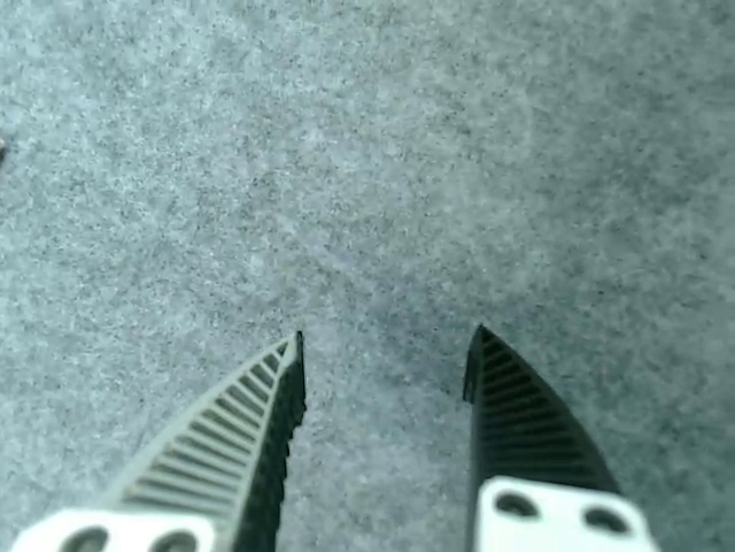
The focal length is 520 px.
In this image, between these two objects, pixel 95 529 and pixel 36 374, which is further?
pixel 36 374

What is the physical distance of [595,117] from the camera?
152mm

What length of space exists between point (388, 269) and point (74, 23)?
0.123m

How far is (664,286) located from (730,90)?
0.060 m

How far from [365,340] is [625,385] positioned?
0.250 feet

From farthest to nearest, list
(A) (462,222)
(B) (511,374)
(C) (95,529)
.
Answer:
(A) (462,222) → (B) (511,374) → (C) (95,529)

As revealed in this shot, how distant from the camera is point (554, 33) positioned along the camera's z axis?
0.498 ft

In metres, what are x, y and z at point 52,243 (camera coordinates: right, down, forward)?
(-0.097, -0.012, 0.161)

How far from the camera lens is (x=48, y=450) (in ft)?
0.526

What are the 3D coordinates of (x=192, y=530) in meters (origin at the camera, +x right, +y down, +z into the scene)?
(-0.023, 0.034, 0.070)

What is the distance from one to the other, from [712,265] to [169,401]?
0.542 feet

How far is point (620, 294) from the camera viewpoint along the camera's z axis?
151 mm

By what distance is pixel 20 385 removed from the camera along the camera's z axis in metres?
0.161

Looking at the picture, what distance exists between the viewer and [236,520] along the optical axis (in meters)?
0.075

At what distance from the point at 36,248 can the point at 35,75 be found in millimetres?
54

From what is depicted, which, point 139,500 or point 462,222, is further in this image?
point 462,222

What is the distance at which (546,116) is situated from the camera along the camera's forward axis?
15.2 cm

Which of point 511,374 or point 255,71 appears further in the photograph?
point 255,71

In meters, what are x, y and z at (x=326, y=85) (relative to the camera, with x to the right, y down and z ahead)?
(-0.012, -0.058, 0.154)

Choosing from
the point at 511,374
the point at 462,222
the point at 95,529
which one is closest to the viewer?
the point at 95,529

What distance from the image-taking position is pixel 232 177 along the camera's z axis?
6.13 inches

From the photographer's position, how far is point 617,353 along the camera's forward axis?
15.1 centimetres
